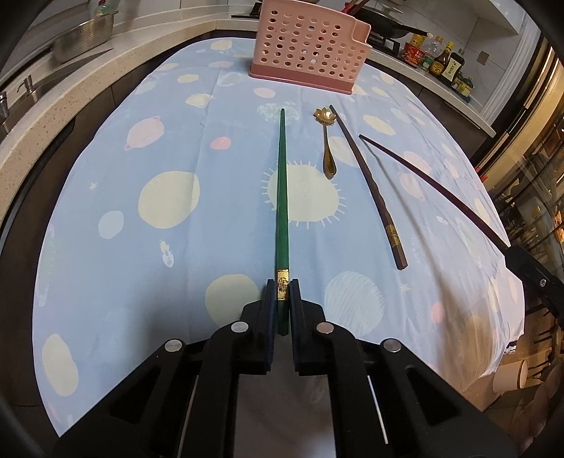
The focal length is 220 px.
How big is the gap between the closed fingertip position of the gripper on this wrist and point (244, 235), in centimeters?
4.2

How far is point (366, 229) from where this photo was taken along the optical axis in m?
0.169

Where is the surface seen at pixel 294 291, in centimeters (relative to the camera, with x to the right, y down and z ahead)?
(0.6, 3.2, 10.9)

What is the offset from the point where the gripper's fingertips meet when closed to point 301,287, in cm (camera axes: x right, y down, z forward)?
(1.3, 0.3, 0.4)

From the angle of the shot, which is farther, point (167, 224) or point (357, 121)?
point (357, 121)

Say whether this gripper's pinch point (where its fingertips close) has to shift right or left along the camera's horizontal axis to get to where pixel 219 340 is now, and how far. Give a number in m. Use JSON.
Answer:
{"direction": "left", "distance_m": 0.023}

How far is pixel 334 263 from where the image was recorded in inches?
5.82

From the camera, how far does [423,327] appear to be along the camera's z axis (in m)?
0.133

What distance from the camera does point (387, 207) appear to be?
188mm

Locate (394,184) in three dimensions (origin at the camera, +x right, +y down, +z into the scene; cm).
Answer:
(12.2, -4.8, 21.0)

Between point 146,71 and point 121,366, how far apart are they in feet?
1.537

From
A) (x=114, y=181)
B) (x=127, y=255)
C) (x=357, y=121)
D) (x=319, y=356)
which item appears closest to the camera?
(x=319, y=356)

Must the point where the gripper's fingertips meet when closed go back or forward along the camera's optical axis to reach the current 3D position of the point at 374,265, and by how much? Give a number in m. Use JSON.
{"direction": "forward", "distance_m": 0.023}

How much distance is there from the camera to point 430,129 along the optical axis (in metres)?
0.349

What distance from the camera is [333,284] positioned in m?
0.140

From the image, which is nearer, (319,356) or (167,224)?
(319,356)

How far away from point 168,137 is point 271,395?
22.6 centimetres

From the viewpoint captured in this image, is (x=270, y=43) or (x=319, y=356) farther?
(x=270, y=43)

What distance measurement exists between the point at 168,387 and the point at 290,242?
4.65 inches

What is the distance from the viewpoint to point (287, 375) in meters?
0.104

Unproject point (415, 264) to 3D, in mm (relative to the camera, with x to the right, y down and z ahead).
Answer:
(116, 31, 162)

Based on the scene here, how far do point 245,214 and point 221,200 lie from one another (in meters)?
0.022

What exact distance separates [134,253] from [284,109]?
226 mm

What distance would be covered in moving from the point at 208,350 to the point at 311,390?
0.252 ft

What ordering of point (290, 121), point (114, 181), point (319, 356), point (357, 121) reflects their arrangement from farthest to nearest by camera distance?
point (357, 121), point (290, 121), point (114, 181), point (319, 356)

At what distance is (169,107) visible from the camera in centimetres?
20.2

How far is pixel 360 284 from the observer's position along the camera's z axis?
0.471 ft
